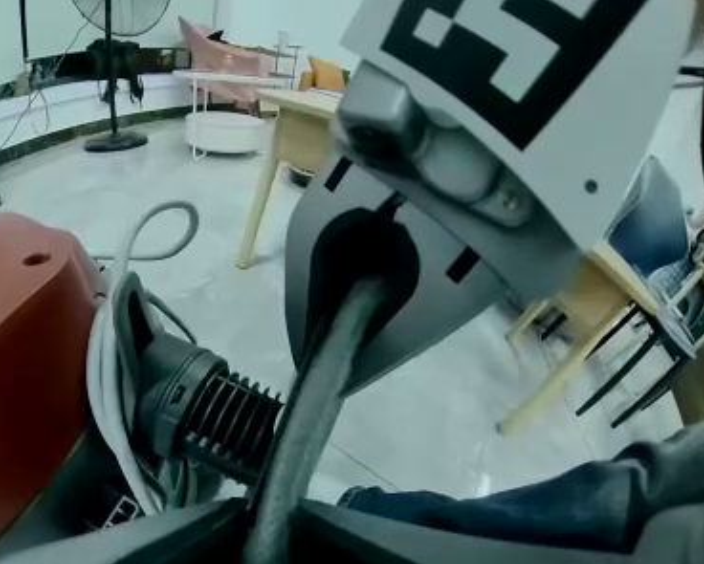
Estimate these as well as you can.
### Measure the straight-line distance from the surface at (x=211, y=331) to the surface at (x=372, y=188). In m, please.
Approx. 0.606m

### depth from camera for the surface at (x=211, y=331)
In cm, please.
Approx. 61.4cm

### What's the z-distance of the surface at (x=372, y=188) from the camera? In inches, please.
Approx. 5.2in

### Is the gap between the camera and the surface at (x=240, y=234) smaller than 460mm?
No

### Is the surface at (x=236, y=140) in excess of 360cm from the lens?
No

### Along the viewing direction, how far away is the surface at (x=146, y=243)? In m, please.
Approx. 0.782m

